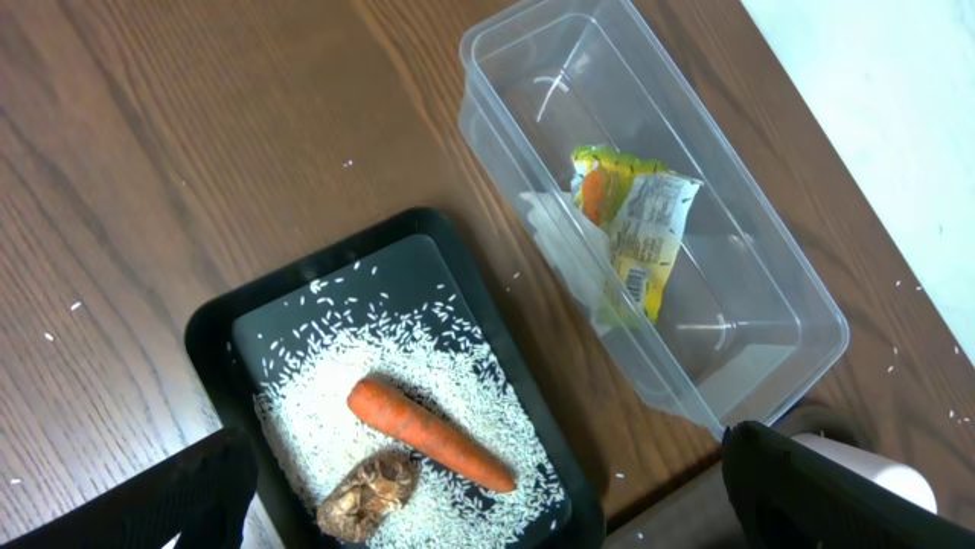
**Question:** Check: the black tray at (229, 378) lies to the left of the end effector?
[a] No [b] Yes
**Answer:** b

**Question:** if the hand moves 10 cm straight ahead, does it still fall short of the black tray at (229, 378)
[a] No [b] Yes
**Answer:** b

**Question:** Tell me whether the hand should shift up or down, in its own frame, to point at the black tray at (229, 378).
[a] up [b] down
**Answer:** b

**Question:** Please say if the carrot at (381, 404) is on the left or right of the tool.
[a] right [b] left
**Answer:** b

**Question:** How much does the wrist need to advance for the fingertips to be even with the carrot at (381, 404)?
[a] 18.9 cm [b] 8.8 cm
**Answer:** a

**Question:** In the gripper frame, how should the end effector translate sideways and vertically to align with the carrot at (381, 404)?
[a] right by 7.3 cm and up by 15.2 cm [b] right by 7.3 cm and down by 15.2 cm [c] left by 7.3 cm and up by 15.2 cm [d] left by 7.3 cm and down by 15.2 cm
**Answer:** d

